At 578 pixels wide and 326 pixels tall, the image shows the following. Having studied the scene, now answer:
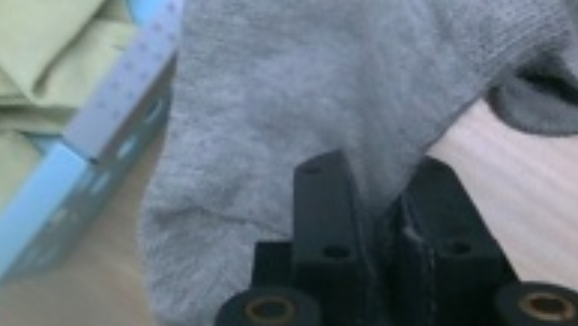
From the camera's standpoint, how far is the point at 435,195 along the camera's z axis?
0.313 feet

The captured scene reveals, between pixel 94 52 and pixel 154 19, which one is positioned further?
pixel 94 52

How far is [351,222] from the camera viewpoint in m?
0.09

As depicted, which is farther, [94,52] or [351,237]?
[94,52]

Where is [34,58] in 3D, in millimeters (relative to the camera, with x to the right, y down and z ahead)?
(-87, -36, 227)

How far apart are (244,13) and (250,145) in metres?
0.02

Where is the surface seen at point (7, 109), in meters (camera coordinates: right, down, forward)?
(-0.101, -0.019, 0.238)

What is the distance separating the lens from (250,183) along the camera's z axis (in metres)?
0.12

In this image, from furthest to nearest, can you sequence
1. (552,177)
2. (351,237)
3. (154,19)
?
(552,177) → (154,19) → (351,237)

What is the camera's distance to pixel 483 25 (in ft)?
0.31

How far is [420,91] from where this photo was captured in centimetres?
9.8

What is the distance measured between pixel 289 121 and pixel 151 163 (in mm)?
134

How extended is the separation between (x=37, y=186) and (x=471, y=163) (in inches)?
5.84

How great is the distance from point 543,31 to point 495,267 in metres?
0.04

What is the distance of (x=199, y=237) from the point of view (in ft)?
0.43

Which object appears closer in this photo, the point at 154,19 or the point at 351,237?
the point at 351,237

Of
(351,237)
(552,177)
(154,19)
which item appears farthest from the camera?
(552,177)

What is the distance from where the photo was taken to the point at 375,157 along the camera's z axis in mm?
110

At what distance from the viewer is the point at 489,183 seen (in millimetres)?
234

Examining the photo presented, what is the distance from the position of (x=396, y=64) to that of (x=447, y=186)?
0.82 inches

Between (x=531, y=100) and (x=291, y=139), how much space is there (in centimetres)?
4.4

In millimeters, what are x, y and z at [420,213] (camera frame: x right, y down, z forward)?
(18, 7, 90)

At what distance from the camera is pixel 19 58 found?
0.23 meters
